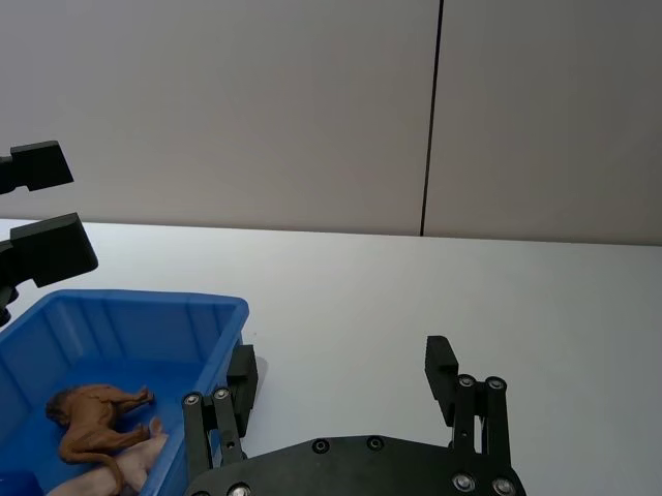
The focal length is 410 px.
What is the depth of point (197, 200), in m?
0.588
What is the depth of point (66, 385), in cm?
34.3
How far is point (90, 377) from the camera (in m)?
0.351
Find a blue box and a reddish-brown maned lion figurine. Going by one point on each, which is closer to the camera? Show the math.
Blue box: pixel (169, 343), depth: about 35.5 cm
Reddish-brown maned lion figurine: pixel (88, 410), depth: about 28.2 cm
Compare the depths: 28.2 < 35.5
Closer to the camera: reddish-brown maned lion figurine
